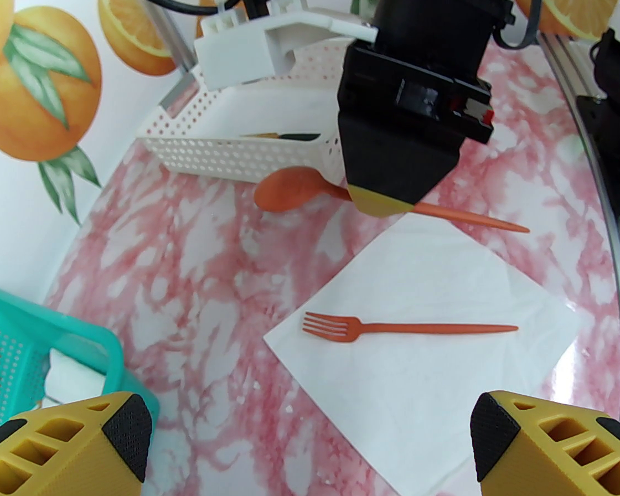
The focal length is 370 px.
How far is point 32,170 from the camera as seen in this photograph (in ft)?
1.45

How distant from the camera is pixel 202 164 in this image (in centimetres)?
44.2

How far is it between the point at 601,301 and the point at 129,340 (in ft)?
1.55

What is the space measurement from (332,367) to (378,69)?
9.20 inches

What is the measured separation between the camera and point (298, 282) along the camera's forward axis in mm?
350

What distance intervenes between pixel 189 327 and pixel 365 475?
221 millimetres

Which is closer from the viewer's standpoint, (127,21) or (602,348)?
(602,348)

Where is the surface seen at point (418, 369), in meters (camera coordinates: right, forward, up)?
(0.084, 0.273, -0.095)

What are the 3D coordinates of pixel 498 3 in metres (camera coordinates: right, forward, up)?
(0.083, 0.118, 0.105)

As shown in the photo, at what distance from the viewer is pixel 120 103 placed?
593mm

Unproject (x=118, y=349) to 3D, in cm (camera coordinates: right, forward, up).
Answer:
(-13.8, 23.7, -7.4)

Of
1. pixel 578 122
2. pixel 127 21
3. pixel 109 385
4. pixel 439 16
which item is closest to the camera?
pixel 439 16

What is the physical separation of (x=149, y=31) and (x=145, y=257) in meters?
0.52

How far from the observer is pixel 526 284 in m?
0.28

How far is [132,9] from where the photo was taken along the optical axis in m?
0.56

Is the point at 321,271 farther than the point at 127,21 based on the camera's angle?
No

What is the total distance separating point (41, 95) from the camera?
0.43 metres

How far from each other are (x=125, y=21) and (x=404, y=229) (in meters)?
0.65

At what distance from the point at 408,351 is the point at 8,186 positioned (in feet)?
1.86

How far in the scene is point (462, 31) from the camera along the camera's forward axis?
0.414 ft

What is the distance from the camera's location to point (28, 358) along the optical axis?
15.51 inches

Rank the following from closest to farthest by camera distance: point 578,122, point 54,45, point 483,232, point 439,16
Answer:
point 439,16, point 483,232, point 578,122, point 54,45

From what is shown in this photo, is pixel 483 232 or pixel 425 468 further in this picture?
pixel 483 232
